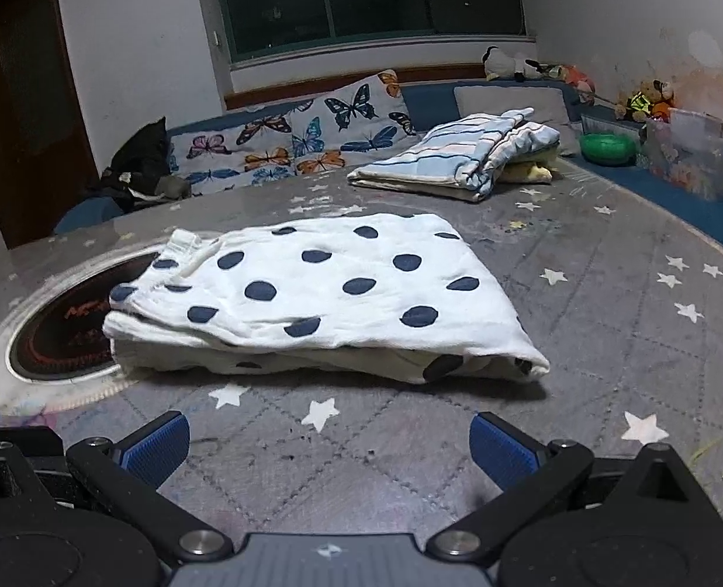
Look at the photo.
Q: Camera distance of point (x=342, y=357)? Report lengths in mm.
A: 224 millimeters
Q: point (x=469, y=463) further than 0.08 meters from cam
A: yep
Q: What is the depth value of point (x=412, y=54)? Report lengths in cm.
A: 242.4 centimeters
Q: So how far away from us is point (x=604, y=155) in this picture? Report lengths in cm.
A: 161.0 centimeters
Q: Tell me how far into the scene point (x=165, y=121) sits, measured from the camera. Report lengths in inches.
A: 72.1 inches
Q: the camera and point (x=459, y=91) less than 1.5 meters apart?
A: nope
